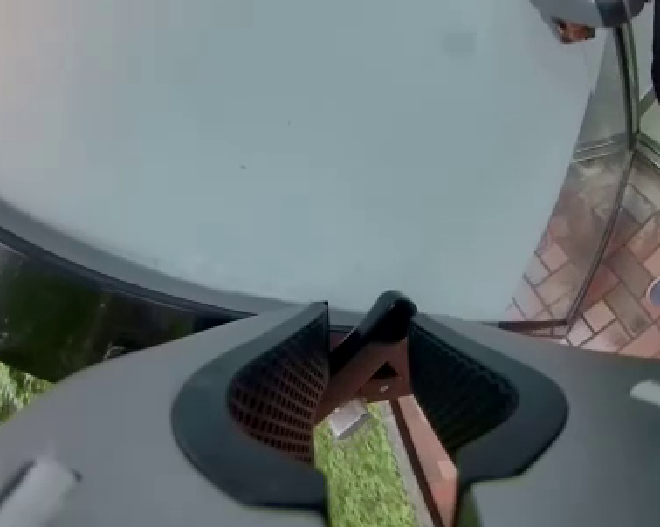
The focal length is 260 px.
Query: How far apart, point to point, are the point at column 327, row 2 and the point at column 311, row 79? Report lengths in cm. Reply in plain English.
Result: Straight-line distance, the point at column 327, row 2 to the point at column 311, row 79: 11.9 cm.
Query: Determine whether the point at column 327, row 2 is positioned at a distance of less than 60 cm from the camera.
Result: yes
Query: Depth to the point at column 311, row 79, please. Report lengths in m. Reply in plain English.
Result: The camera sees the point at column 311, row 79 at a depth of 0.343 m.
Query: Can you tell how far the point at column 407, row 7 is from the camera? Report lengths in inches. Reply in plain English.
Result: Looking through the camera, the point at column 407, row 7 is about 10.2 in away.
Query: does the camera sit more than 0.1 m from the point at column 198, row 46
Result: yes
